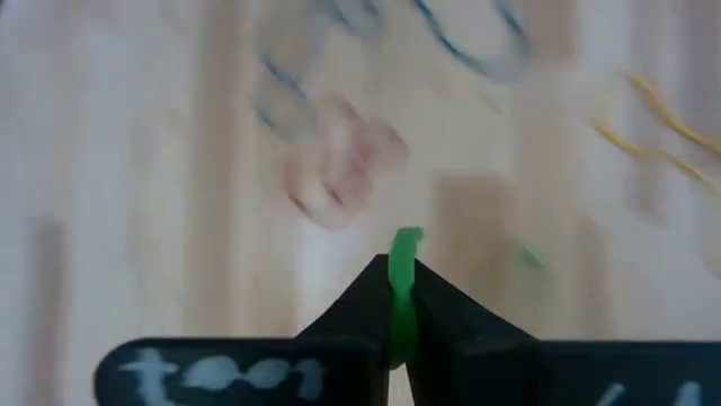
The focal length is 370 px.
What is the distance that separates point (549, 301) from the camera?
22.1cm

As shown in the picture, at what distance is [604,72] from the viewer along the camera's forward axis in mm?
224

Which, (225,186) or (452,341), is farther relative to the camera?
(225,186)

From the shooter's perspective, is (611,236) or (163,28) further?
(163,28)

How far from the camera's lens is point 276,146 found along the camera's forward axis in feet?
0.812

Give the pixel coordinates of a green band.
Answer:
[402,281]

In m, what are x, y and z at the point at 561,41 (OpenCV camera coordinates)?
(0.126, -0.105, 0.229)

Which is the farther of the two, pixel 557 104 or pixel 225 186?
pixel 225 186

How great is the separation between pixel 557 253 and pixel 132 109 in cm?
30.5

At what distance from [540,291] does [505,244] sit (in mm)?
35

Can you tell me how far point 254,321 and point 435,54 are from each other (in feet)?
0.700

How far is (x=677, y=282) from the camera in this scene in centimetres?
21.3

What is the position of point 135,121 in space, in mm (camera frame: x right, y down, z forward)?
(-164, -62, 261)

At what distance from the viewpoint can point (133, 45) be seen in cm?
26.5

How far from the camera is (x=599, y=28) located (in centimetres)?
22.6

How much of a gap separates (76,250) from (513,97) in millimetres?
321

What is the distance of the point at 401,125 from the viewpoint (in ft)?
0.781

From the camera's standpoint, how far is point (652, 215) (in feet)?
0.710
